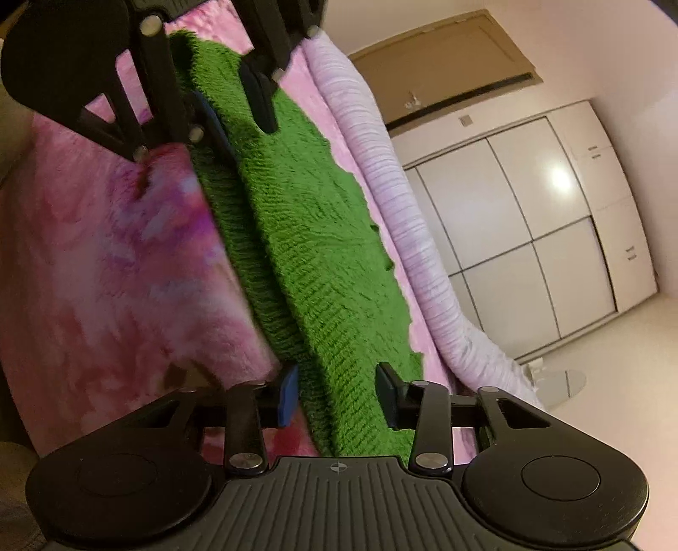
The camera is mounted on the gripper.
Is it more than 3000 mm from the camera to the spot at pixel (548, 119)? no
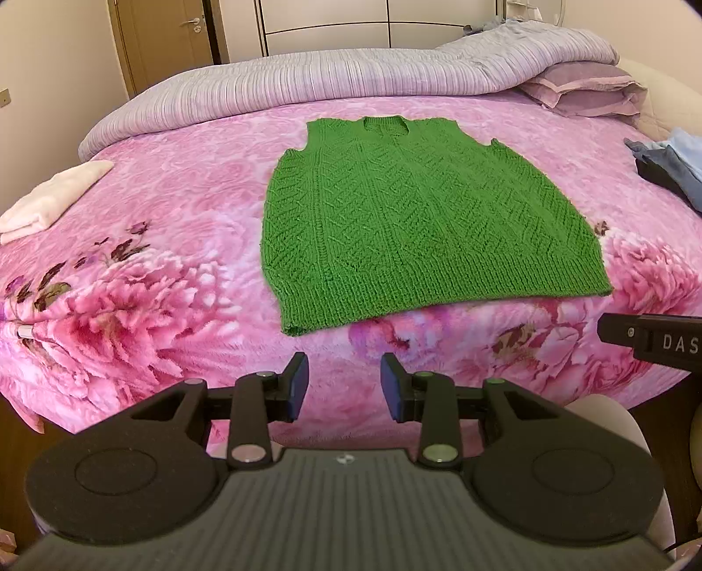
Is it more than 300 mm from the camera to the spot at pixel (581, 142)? yes
